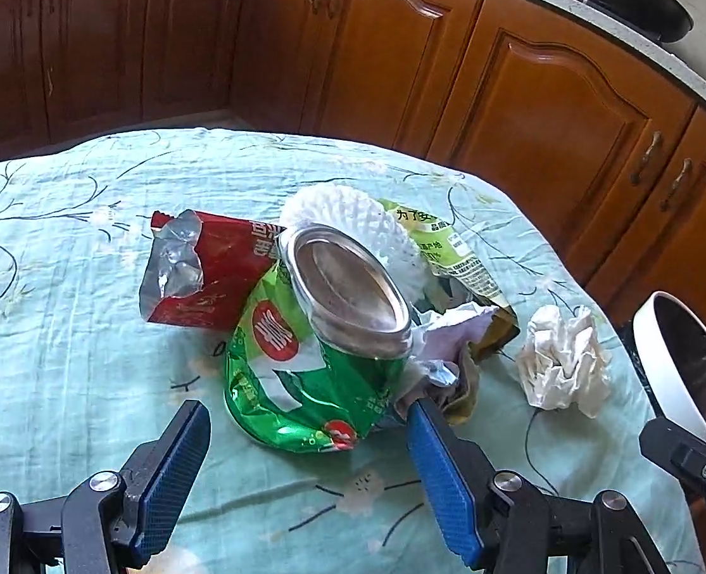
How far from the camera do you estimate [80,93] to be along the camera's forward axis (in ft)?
3.045

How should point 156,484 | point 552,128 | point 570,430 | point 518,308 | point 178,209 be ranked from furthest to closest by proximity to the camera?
point 552,128 → point 518,308 → point 178,209 → point 570,430 → point 156,484

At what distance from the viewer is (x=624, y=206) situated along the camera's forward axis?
0.572 meters

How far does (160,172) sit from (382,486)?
0.264m

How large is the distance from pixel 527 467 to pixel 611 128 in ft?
2.087

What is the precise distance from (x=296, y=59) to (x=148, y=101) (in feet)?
1.830

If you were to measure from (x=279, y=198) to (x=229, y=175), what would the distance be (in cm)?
4.7

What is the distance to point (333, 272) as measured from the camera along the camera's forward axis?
0.121 metres

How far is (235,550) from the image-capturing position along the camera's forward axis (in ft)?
0.383

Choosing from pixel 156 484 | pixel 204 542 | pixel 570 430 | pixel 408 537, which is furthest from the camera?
pixel 570 430

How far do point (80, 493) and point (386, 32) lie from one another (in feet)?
3.252

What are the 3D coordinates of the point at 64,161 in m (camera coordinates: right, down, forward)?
(-0.235, -0.109, 0.247)

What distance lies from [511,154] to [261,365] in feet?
2.386

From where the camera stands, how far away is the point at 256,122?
1295 mm

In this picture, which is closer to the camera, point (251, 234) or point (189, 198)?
point (251, 234)

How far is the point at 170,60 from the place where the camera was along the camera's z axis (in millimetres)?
1081

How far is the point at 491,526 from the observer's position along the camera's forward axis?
0.066 metres

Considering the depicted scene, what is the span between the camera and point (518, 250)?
0.325m

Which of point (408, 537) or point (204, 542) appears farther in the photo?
point (408, 537)

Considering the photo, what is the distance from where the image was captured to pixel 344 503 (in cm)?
14.4

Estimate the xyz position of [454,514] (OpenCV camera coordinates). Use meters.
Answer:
(0.024, 0.050, 0.074)

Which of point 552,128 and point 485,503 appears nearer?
point 485,503

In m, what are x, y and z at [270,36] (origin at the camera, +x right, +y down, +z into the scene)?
(-0.241, -0.822, 1.067)
